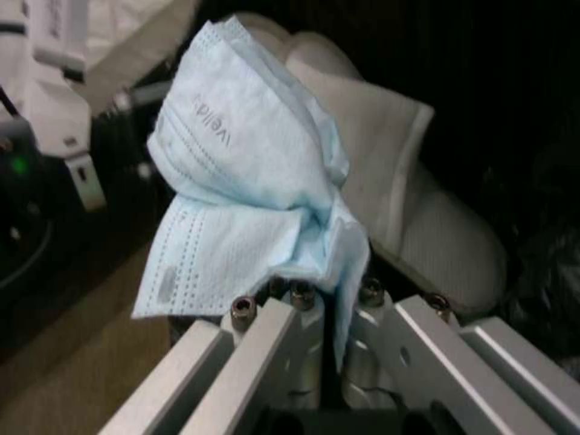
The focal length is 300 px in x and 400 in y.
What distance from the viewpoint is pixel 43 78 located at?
170 millimetres

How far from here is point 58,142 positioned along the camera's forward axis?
0.17 m

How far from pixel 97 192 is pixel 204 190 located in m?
0.12

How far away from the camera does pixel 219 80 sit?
0.12m

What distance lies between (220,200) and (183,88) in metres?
0.04

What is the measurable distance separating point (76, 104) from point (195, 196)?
128mm

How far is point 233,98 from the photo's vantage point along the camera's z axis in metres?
0.11

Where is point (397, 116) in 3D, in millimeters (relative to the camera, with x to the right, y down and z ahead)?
(82, -59, 231)

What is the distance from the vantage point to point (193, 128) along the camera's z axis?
0.11 meters

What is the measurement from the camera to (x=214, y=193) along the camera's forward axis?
0.11m

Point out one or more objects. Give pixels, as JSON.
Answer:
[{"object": "tissue", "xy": [254, 180]}, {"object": "dark liner", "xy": [519, 121]}]

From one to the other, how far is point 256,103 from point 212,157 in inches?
0.91

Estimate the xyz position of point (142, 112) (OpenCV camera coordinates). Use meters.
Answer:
(-0.102, -0.052, 0.196)

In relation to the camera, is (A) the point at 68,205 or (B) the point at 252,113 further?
(A) the point at 68,205

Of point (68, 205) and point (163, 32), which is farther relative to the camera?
point (163, 32)

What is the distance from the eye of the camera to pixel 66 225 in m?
0.18

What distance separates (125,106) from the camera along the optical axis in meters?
0.19

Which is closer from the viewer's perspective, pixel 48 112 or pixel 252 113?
pixel 252 113
